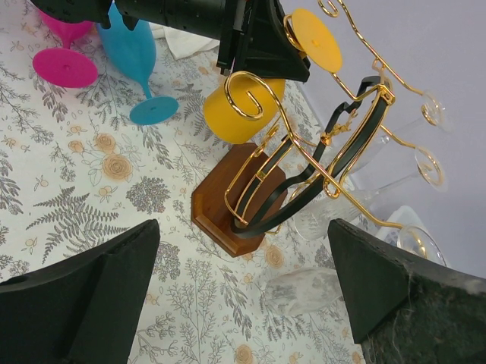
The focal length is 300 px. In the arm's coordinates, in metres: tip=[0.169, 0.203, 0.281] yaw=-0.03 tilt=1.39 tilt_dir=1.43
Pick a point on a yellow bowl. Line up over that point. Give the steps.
Yellow bowl: pixel (231, 128)
Where the gripper would land: (124, 291)
Gap right in the image ~ 0.072 m
Gap up in the image ~ 0.191 m
Image right, in the arm's axes = (cos(yaw), sin(yaw)) = (cos(-0.03), sin(-0.03)) = (1.000, -0.030)
Image up, in the arm's axes = (-sin(yaw), cos(yaw)) = (0.030, 1.000)
Move = gap right * image right + gap up * image up = 0.072 * (1.000, -0.030) + 0.191 * (0.030, 1.000) = (0.078, 0.189) m
Target = tip + move = (0.169, 0.203) + (0.078, 0.189) = (0.247, 0.392) m
Length of the move = sqrt(0.078**2 + 0.189**2) = 0.204 m
Lined up before the move (within 0.02 m)? 0.204 >= 0.02, so no
